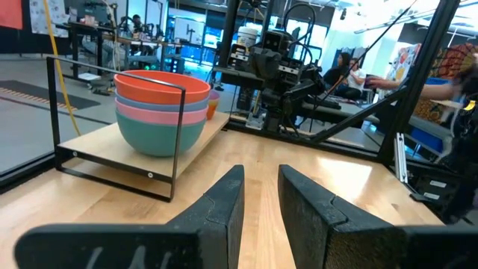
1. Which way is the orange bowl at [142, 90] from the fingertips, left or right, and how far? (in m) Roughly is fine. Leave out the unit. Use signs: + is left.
+0.15
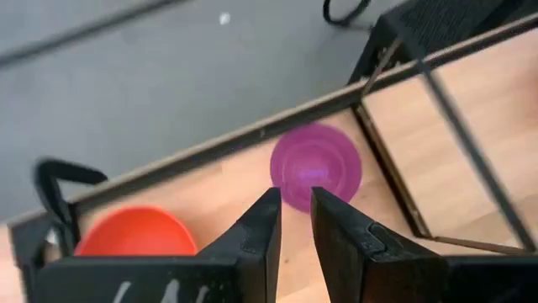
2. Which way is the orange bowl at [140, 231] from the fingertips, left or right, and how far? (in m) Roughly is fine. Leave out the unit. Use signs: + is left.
+0.17
